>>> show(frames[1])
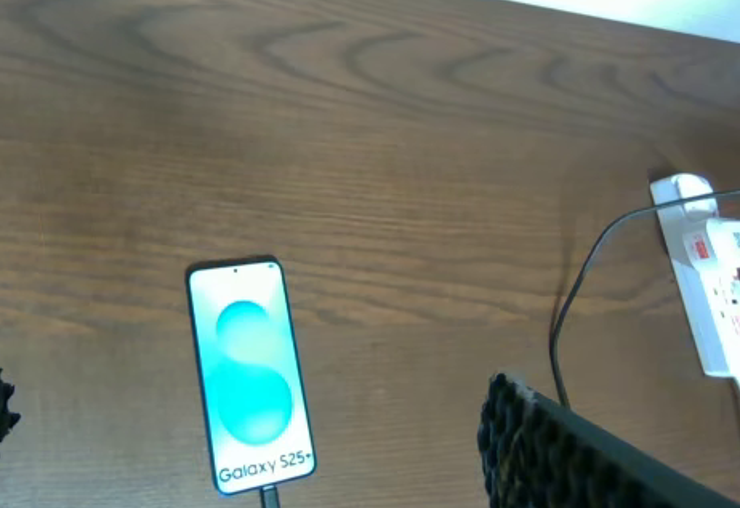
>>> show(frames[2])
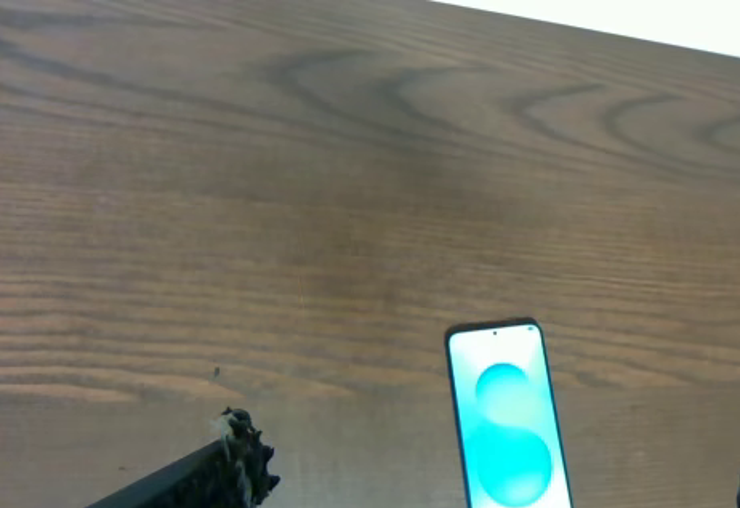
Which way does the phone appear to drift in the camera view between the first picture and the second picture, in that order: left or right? right
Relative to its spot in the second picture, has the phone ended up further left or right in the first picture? left
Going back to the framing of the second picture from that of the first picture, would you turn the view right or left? left
